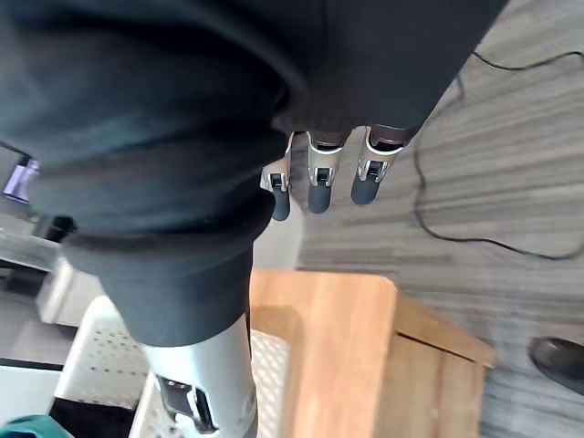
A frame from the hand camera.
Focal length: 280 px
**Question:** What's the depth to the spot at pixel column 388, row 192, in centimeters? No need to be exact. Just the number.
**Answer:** 85

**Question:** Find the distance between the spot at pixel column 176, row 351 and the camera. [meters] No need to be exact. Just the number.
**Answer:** 0.06

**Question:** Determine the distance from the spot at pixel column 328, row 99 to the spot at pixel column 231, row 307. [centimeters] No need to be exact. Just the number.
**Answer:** 6

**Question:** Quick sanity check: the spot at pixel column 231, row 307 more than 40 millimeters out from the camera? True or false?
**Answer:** true

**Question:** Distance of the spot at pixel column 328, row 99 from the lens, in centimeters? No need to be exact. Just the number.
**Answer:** 7

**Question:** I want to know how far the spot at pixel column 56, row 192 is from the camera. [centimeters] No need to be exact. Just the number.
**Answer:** 5

